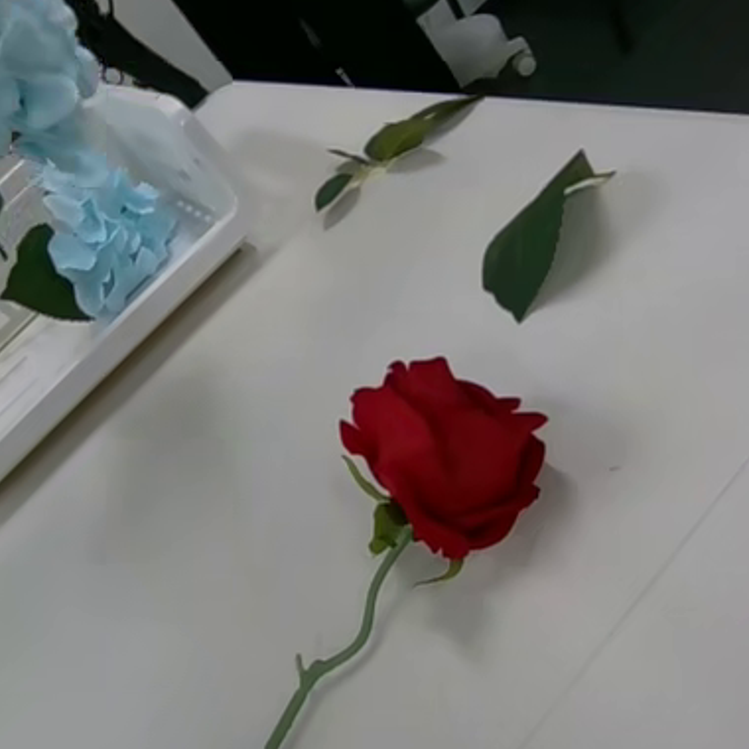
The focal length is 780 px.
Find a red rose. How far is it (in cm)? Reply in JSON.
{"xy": [458, 468], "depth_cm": 31.1}
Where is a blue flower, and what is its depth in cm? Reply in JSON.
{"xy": [107, 239], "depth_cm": 63.5}
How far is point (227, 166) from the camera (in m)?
0.592
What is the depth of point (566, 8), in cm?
230.8
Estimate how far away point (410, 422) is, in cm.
30.7
